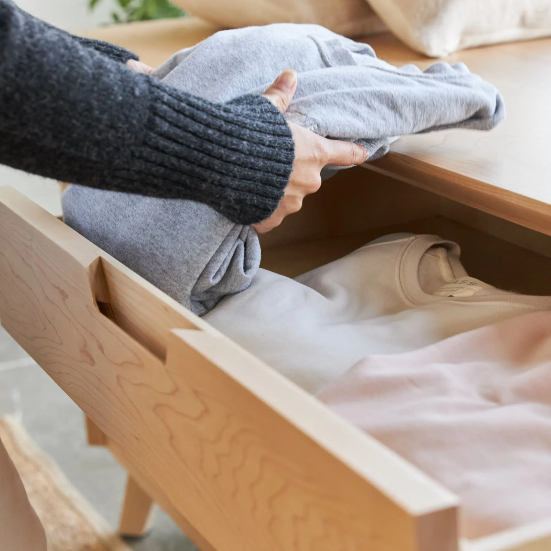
the ribbed sweater cuff located at (216, 151) or the tapered wooden leg located at (135, 510) nearer camera: The ribbed sweater cuff.
point (69, 238) depth from viewpoint: 0.88 m.
distance camera to point (253, 449): 0.68 m.
depth of point (439, 93): 0.99 m.
point (388, 208) depth (from camera): 1.35 m.
d(the ribbed sweater cuff located at (216, 151), the tapered wooden leg located at (135, 510)): 0.73 m.
3D dist point (253, 449) to point (69, 238): 0.30 m.
